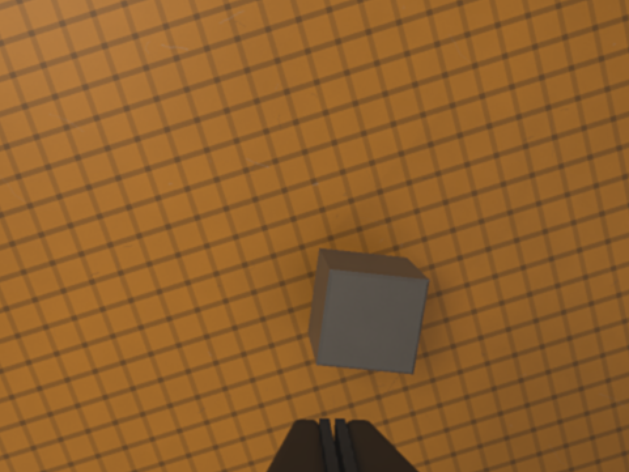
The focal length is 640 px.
- the surface at (387,168) z-depth (cm): 21.9
- the surface at (154,154) z-depth (cm): 21.0
- the block @ (366,311) z-depth (cm): 19.6
